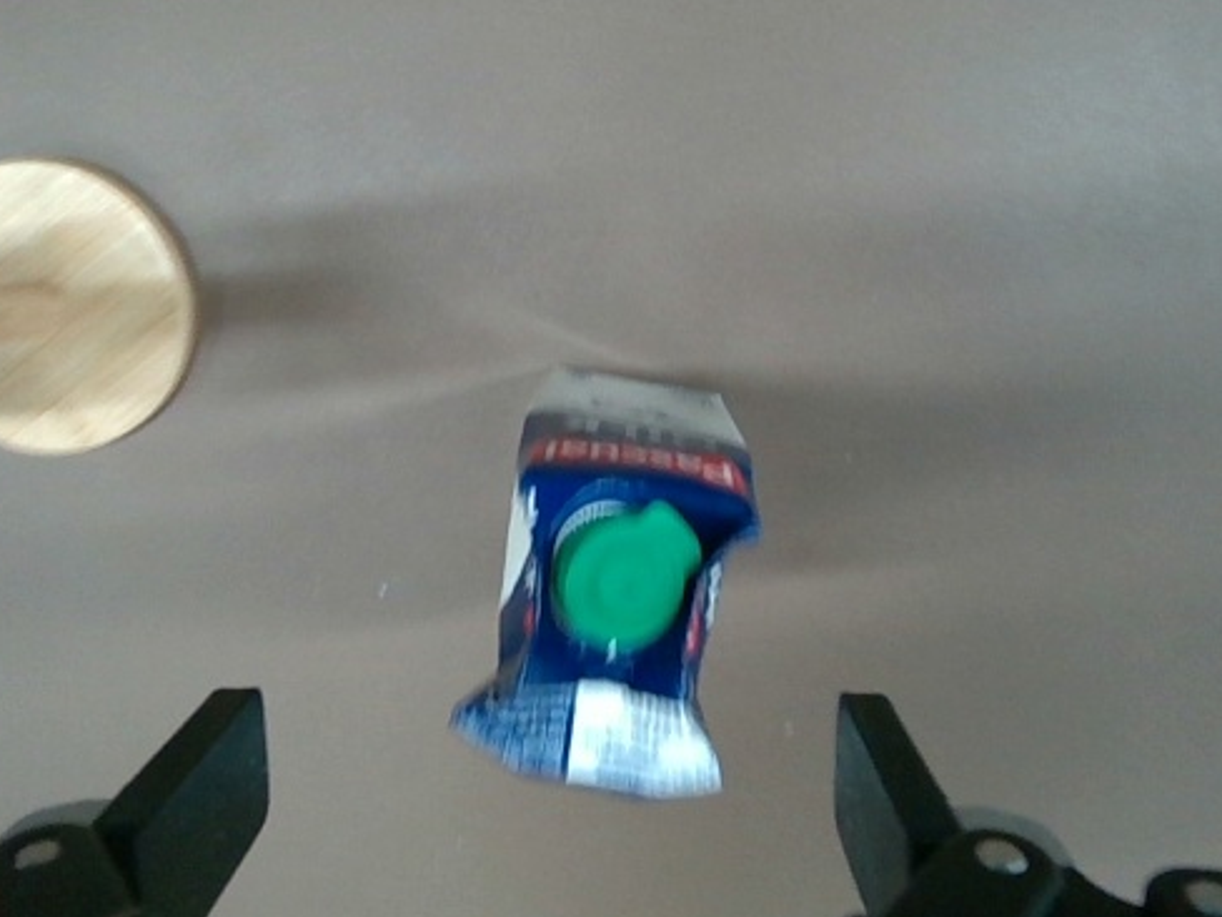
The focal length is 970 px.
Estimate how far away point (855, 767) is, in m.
0.135
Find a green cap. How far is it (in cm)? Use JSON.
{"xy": [622, 572], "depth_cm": 22.7}
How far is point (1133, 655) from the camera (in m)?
0.437
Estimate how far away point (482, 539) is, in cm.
43.0
